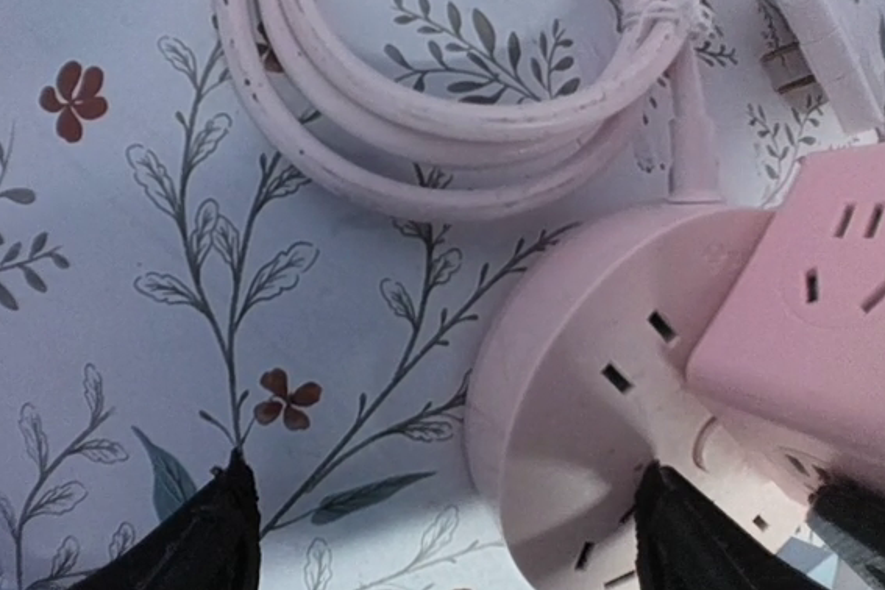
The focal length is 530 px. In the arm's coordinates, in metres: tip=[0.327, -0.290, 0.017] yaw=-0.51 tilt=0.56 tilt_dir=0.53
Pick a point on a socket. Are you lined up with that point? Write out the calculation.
Socket: at (579, 400)
Going straight down, the gripper lands at: (419, 461)
Offset right in the image ~ 0.021 m
Offset up in the image ~ 0.021 m
Image right, in the arm's axes = (cos(yaw), sin(yaw)) = (cos(-0.51), sin(-0.51)) = (0.873, -0.488)
Image up, in the arm's axes = (-sin(yaw), cos(yaw)) = (0.488, 0.873)
Move = offset right * image right + offset up * image up = 0.021 * (0.873, -0.488) + 0.021 * (0.488, 0.873) = (0.029, 0.008) m
New position = tip + move = (0.327, -0.290) + (0.029, 0.008) = (0.356, -0.282) m
Length of the move = sqrt(0.029**2 + 0.008**2) = 0.030 m
Lined up (within 0.02 m)? 0.030 >= 0.02, so no
